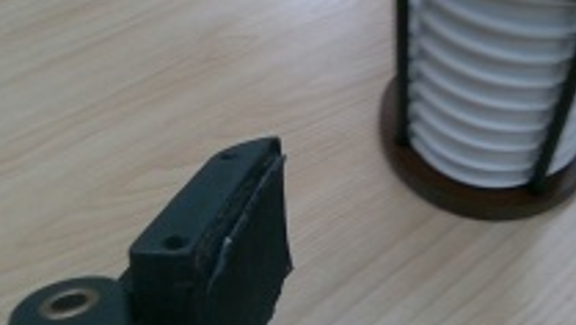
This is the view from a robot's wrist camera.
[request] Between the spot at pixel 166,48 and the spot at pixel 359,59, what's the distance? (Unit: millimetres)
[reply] 105 millimetres
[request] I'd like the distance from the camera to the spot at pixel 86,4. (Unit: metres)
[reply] 0.371 metres
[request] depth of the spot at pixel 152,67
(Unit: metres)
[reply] 0.333 metres
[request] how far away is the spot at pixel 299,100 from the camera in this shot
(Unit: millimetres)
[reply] 309 millimetres
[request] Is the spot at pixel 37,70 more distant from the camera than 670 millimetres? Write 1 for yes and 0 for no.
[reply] 0
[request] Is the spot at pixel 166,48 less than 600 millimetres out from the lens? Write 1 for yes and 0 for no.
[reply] 1
